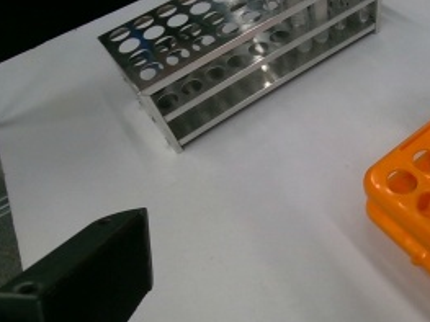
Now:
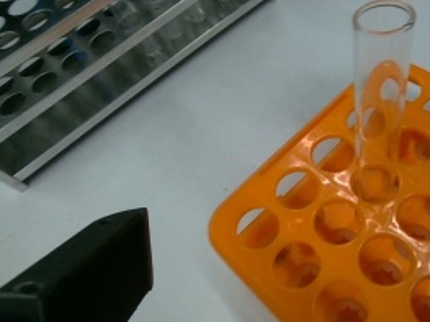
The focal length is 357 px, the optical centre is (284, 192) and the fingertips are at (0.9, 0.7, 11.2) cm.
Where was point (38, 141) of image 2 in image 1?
[197, 118]
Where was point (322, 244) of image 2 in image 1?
out of view
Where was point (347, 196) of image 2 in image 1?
out of view
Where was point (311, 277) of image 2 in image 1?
out of view
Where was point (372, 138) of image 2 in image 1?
out of view
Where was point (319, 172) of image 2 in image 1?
out of view
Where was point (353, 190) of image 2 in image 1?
out of view
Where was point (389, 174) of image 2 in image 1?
out of view
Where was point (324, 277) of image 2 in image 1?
out of view
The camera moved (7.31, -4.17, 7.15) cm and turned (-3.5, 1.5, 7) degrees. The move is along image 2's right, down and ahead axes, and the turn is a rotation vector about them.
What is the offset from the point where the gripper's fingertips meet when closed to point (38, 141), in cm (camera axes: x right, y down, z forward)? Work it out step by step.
Match in image 1: (197, 118)
Lens distortion: small
Corrected for the turn = (197, 118) rotated by (3.5, -1.5, -7) degrees = (176, 106)
Shift in x = 176 - 38 = 138 px
Pixels from centre = 176 - 284 = -108 px
Depth = (focal length * move right - pixels from centre * move ahead) / shift = (357 * 7.31 - (-108) * 7.15) / 138 = (2609.67 - (-772.2)) / 138 = 3381.87 / 138 = 24.5 cm
Right of the camera ≈ -17.1 cm
Down from the camera ≈ -3.6 cm
From the fingertips = (right, down, depth) - fingertips = (-17.1, -3.6, 24.5) - (0.9, 0.7, 11.2) = (-18.0, -4.3, 13.3) cm
Between the fingers? no
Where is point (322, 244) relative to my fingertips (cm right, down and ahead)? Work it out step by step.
Match in image 1: out of view, so can't triangulate
Estimated depth ≈ 13.2 cm
Right of the camera = (x - centre x) * depth / focal length = (322 - 284) * 13.2 / 357 = 1.4 cm
Down from the camera = (y - centre y) * depth / focal length = (244 - 192) * 13.2 / 357 = 1.9 cm
From the fingertips = (right, down, depth) - fingertips = (1.4, 1.9, 13.2) - (0.9, 0.7, 11.2) = (0.5, 1.2, 2.0) cm
Between the fingers? no
